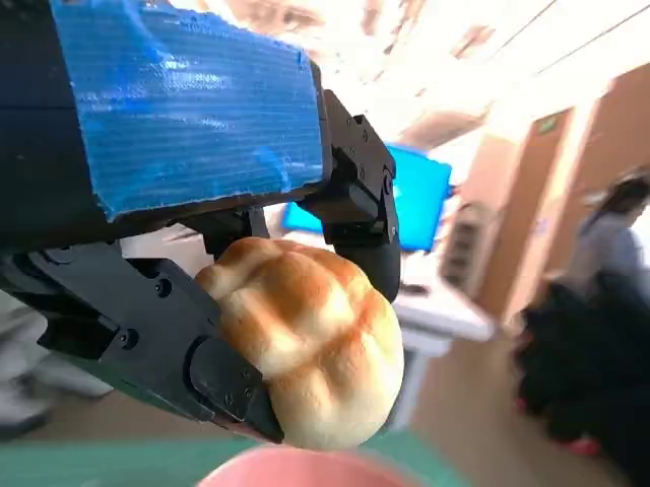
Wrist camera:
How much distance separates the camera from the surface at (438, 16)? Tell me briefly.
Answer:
Roughly 355 cm.
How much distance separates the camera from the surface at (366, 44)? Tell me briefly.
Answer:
Roughly 411 cm.
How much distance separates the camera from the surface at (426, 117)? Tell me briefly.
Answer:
Roughly 456 cm.
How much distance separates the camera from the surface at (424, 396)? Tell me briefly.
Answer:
Roughly 222 cm.
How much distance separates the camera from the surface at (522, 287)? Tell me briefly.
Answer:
Roughly 347 cm.
